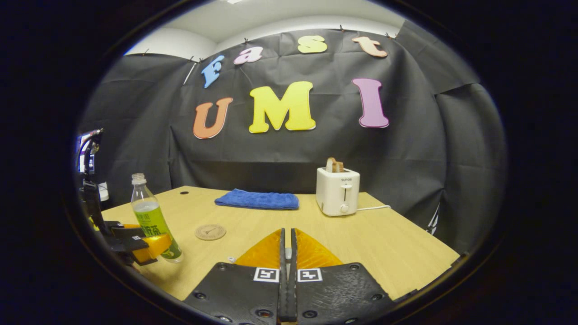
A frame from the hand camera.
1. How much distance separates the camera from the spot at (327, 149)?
66.0cm
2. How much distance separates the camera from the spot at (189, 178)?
84.7cm
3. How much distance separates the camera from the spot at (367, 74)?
54.4cm
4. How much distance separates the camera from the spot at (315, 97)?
64.9cm
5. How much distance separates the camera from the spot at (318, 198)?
57.4cm
